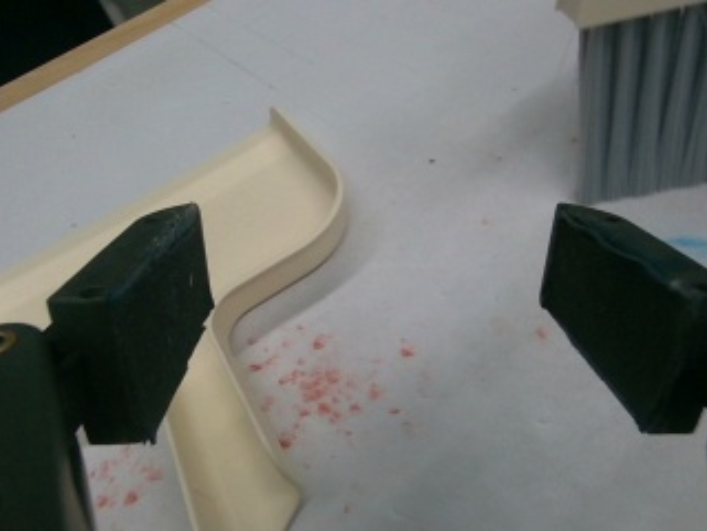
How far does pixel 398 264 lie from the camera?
0.627 feet

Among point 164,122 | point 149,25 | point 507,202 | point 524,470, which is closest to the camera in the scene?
point 524,470

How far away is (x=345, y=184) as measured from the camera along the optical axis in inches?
8.85

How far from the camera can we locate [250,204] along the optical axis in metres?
0.227

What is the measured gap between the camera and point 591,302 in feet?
0.309

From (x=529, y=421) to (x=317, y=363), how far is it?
7.3 cm

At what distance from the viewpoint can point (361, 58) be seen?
287mm

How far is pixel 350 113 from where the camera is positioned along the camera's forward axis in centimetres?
25.6

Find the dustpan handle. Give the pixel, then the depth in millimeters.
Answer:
(230,441), 160 millimeters

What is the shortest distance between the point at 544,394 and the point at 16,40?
174.5cm

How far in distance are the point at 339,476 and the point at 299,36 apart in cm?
27.8

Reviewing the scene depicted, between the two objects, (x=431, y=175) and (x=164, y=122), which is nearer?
(x=431, y=175)

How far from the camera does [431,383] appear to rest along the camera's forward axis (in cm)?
16.0

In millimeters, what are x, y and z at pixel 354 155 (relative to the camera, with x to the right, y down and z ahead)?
(1, -54, 236)

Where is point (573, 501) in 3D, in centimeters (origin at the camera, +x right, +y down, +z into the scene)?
(6.1, 6.5, 13.2)

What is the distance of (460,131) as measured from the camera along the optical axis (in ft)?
0.757

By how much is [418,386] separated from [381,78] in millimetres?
183

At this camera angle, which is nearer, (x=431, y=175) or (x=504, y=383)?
(x=504, y=383)
